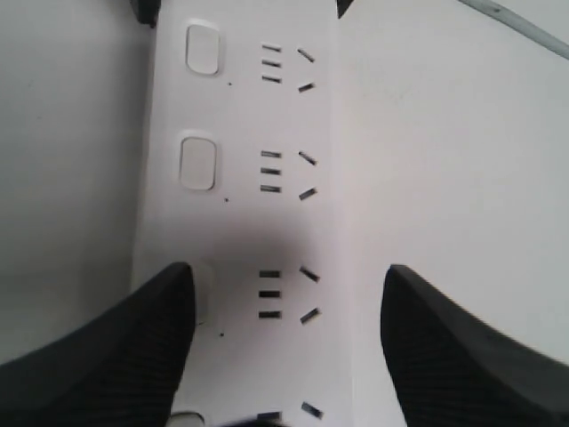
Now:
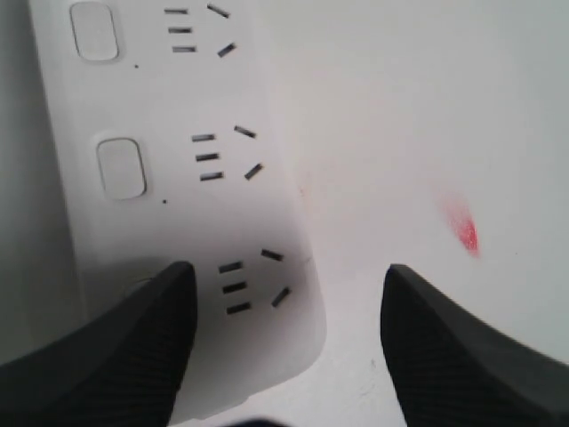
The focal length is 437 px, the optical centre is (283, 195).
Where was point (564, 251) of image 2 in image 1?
out of view
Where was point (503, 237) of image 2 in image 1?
out of view
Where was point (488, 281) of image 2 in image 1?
out of view
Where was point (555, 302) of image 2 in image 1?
out of view
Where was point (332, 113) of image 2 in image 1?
hidden
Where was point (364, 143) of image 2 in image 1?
hidden
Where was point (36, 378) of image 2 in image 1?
on the gripper
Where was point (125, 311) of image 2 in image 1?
on the gripper
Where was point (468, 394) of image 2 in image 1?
on the gripper
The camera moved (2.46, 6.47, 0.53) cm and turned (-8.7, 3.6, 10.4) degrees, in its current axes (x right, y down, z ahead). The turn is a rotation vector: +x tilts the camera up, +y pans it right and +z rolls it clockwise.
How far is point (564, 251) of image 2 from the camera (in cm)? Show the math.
Same point in image 1: out of view, so can't triangulate
Estimated depth ≈ 23.8 cm
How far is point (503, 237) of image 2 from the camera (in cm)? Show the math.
Same point in image 1: out of view, so can't triangulate
Estimated depth ≈ 22.1 cm
